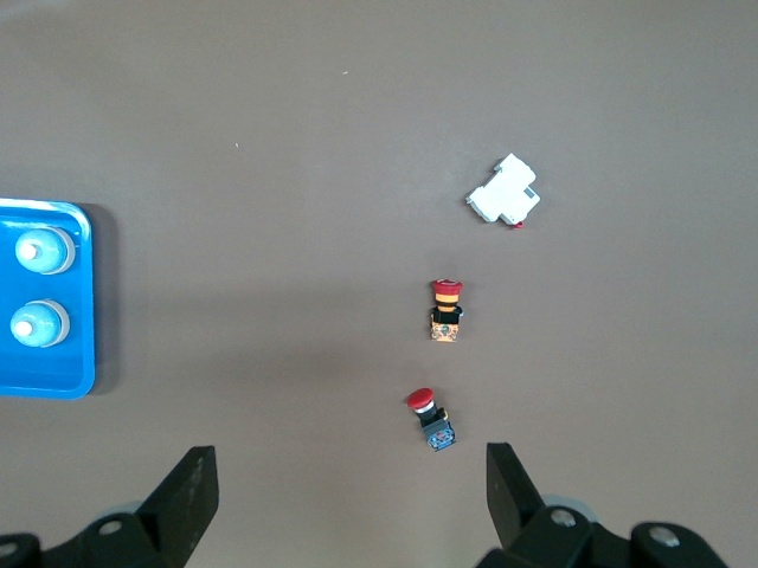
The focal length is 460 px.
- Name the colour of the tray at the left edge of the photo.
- Bright blue
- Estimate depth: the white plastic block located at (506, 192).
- 56.0 centimeters
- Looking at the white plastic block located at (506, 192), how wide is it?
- 8.2 centimeters
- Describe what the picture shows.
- Looking down on a plain grey surface, a black two-fingered gripper is near a white plastic part, two small red-topped components and a blue tray holding two bottles with light blue tops.
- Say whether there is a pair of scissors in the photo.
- No, there are no scissors in view.
